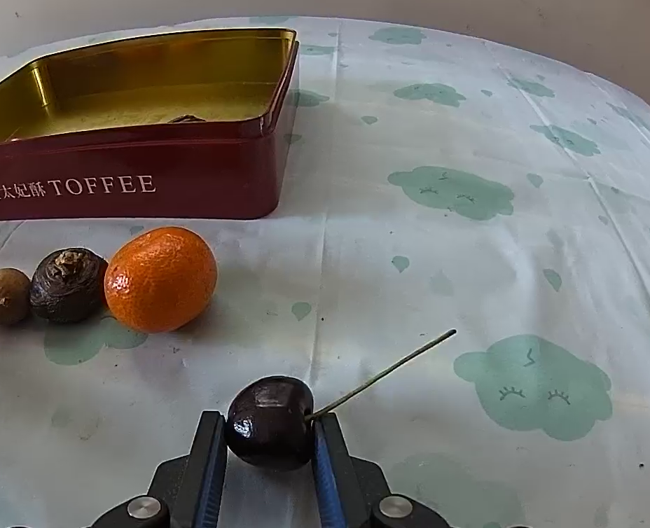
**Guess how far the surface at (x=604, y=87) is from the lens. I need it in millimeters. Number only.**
459

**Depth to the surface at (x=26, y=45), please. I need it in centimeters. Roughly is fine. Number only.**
62

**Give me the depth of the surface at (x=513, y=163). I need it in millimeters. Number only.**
264

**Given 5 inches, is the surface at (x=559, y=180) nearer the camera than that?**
no

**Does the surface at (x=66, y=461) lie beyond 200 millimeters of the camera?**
no

